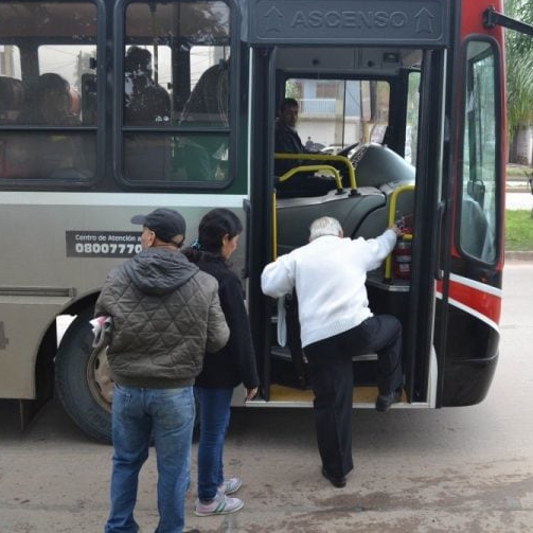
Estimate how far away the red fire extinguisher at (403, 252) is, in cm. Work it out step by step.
Edge pixels: (404, 217), (401, 279)
Actual span ≈ 37.9 cm
Apparent span = √((404 - 401)² + (279 - 217)²) = 62 px
Focal length ≈ 770 px
Depth = focal length · actual span / apparent span = 770 · 37.9 / 62 = 470.7 cm
